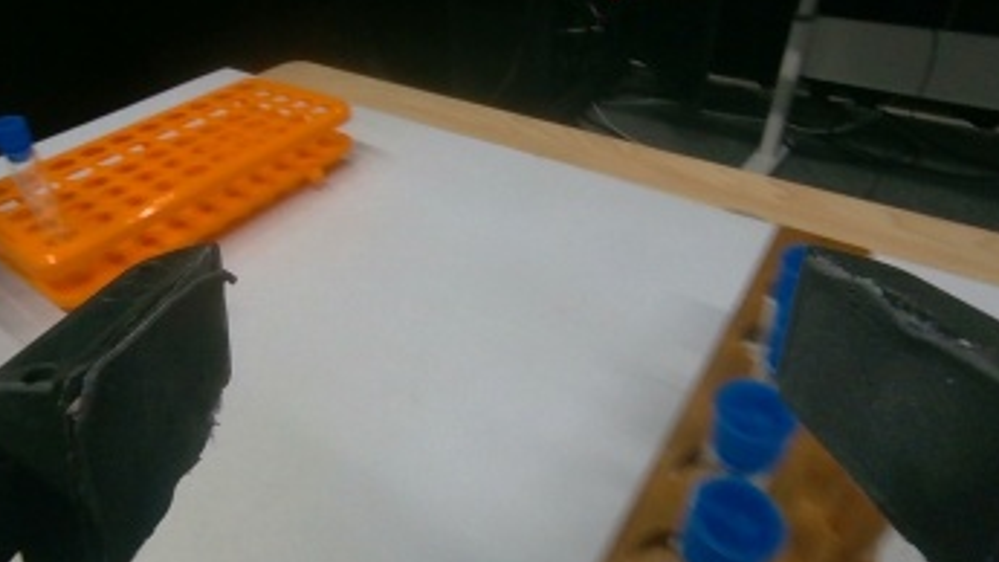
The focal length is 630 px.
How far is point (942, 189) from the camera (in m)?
1.525
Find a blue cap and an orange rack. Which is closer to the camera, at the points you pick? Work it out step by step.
Blue cap: pixel (731, 537), depth ≈ 11.2 cm
Orange rack: pixel (157, 186), depth ≈ 39.4 cm
Comparison: 11.2 < 39.4
Closer: blue cap
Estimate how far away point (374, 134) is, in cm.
54.0
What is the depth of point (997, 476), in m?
0.061
